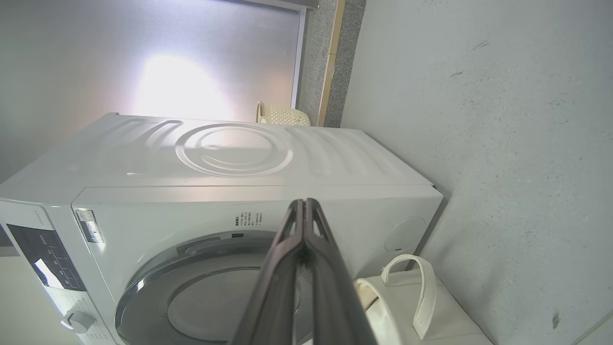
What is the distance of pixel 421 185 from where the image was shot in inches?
22.17

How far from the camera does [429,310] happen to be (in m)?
0.374

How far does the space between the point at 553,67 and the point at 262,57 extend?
1.117 m

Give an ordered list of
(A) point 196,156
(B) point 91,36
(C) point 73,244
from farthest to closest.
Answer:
(B) point 91,36 → (A) point 196,156 → (C) point 73,244

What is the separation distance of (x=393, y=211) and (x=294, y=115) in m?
0.734

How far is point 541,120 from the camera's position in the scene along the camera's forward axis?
0.386m

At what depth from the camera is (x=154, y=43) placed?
1036 millimetres

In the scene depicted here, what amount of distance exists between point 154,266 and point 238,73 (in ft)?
3.429

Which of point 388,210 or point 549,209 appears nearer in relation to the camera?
point 549,209

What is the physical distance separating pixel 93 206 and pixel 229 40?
1026 mm

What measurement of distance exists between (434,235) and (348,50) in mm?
793

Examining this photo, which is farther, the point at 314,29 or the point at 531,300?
the point at 314,29

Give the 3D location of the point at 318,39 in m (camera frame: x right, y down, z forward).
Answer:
(0.068, -0.604, 1.077)

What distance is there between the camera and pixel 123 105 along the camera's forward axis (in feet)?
3.633

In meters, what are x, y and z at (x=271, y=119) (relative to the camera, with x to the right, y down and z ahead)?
(-0.148, -0.234, 1.073)

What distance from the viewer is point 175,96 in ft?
3.795

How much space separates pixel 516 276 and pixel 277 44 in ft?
4.118

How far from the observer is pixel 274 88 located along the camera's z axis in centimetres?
128.7

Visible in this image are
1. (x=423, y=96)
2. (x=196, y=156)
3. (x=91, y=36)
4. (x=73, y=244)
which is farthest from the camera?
(x=91, y=36)

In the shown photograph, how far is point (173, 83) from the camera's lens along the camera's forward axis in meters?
1.127

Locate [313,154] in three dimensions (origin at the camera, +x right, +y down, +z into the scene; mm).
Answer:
(26, -44, 615)

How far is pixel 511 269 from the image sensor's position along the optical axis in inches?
16.51

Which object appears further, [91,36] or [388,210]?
[91,36]
